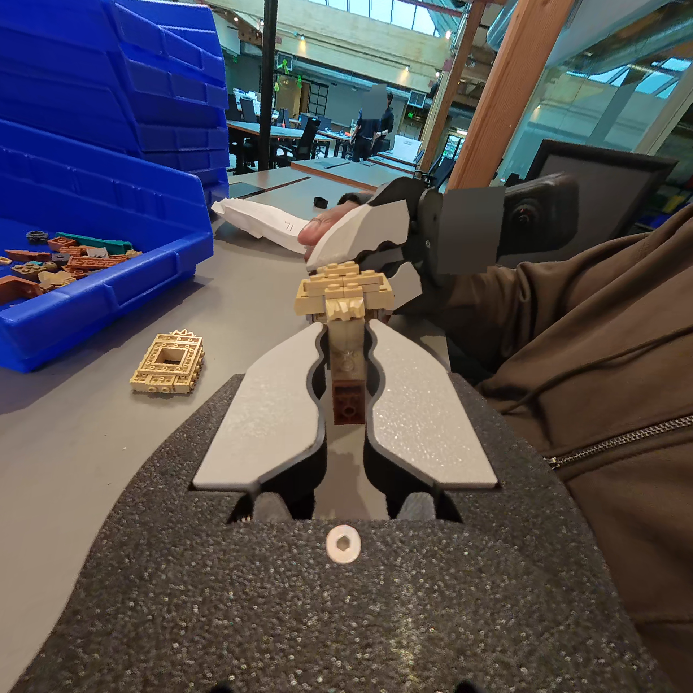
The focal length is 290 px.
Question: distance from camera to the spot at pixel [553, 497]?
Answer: Approximately 6.0 centimeters

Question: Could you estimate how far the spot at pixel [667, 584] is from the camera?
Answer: Approximately 15.2 centimeters

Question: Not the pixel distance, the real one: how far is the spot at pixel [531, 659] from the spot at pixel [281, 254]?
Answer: Approximately 46.7 centimeters

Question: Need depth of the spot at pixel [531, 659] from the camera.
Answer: Approximately 3.8 centimeters

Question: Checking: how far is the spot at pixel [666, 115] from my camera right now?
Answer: Approximately 203.7 centimeters

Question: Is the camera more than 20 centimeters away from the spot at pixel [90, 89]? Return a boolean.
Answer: True

